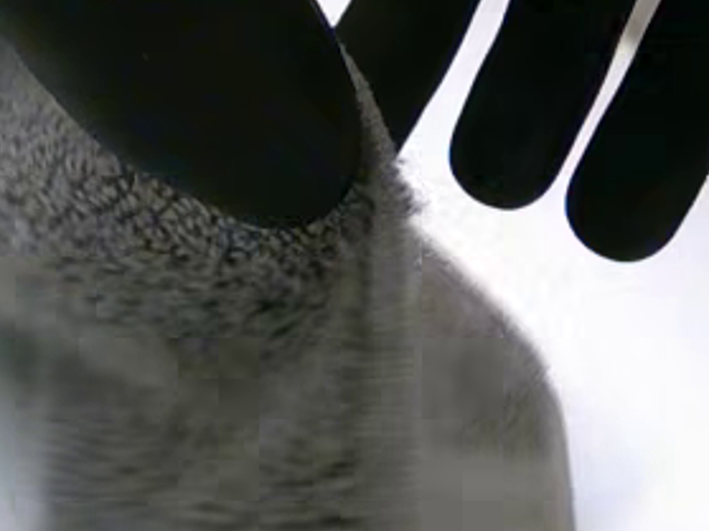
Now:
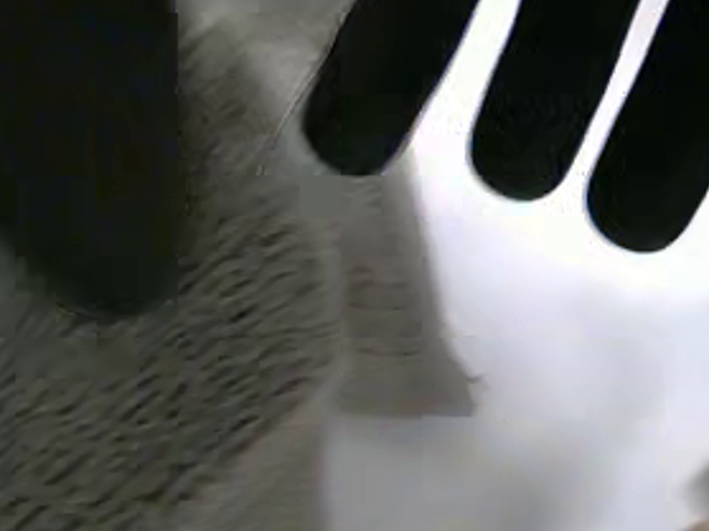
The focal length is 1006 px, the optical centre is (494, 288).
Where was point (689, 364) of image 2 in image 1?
out of view
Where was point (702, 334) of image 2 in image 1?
out of view
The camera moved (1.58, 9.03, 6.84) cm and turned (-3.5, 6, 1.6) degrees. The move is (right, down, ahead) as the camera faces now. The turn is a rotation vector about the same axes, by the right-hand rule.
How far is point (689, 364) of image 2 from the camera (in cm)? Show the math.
Match in image 1: out of view, so can't triangulate
Depth ≈ 28.2 cm
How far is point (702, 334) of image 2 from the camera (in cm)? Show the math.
Match in image 1: out of view, so can't triangulate
Depth ≈ 30.1 cm
